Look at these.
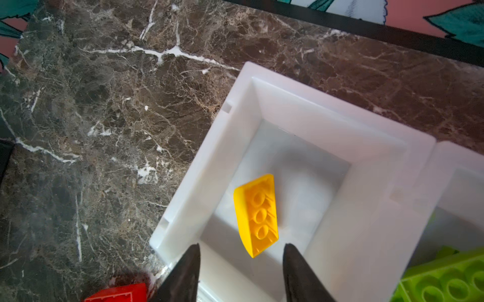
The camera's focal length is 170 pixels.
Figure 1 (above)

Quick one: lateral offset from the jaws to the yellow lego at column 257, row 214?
0.014 m to the right
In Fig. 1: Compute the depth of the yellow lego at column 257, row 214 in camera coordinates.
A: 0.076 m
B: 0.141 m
B
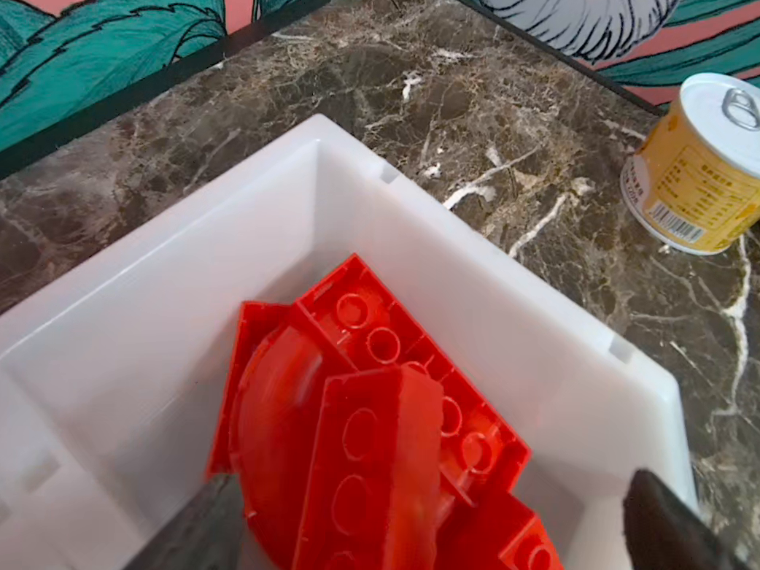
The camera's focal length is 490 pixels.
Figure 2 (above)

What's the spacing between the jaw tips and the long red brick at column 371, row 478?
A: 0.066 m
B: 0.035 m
B
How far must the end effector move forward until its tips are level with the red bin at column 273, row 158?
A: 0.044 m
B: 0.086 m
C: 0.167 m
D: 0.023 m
B
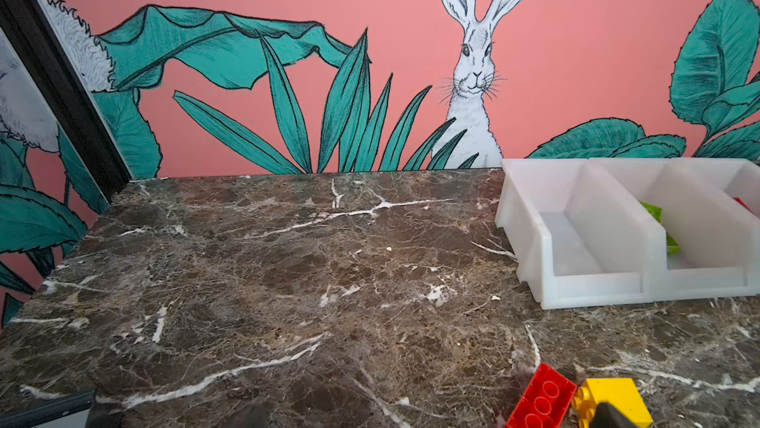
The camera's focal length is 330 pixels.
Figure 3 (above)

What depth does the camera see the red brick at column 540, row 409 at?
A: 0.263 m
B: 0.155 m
A
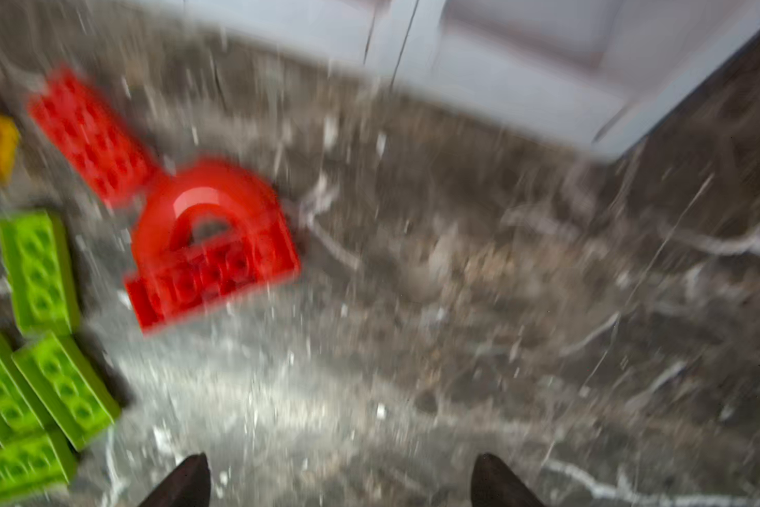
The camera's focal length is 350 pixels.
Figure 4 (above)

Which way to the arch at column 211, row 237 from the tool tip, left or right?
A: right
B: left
B
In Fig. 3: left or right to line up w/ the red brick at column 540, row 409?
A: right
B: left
A
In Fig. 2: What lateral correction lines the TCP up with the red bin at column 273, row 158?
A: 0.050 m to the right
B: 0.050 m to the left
B
